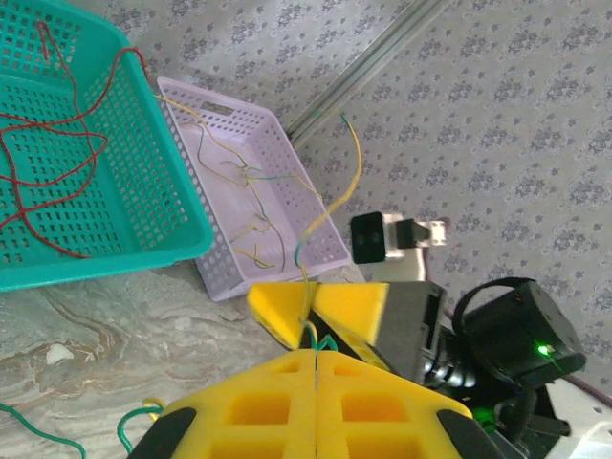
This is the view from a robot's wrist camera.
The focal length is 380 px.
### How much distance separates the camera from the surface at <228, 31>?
Somewhere near 61.9cm.

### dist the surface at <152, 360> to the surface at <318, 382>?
Around 38.7cm.

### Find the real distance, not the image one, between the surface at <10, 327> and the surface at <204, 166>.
It's about 36.2cm.

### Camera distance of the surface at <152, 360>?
Roughly 40.1cm.

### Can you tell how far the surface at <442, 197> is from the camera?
It's about 78.1cm away.

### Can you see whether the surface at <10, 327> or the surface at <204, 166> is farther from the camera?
The farther one is the surface at <204, 166>.

